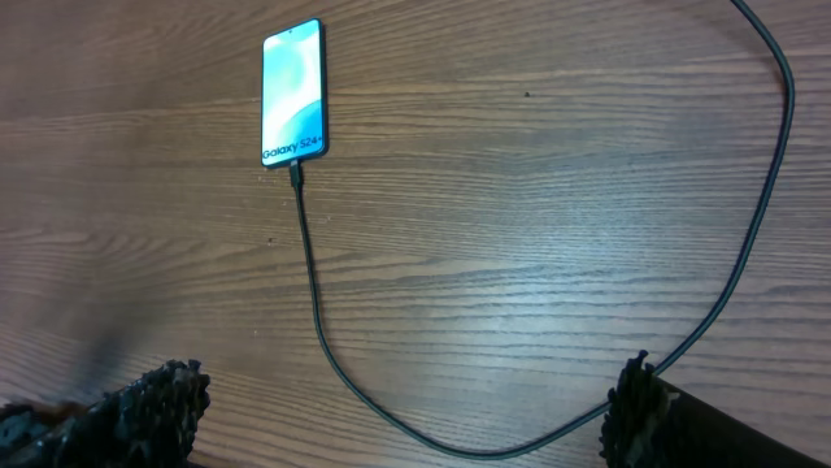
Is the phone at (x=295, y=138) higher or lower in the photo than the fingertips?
higher
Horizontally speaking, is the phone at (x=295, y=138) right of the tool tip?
no
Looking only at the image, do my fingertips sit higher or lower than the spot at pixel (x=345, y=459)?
higher
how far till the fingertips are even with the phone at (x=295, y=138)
roughly 34.6 cm
